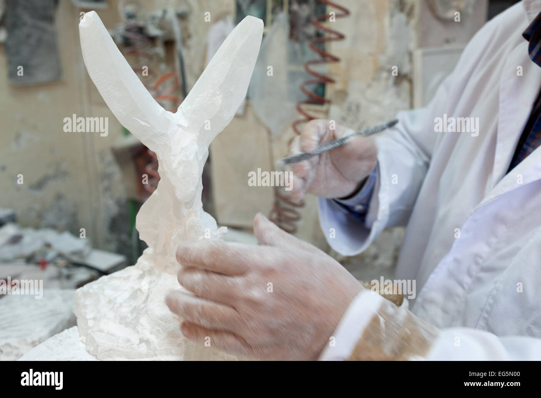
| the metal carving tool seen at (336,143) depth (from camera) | 693 mm |
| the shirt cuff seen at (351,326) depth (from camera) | 462 mm |
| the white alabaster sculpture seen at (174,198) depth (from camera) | 624 mm |
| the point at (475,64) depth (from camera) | 800 mm |
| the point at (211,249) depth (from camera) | 498 mm |
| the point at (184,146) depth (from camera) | 603 mm |
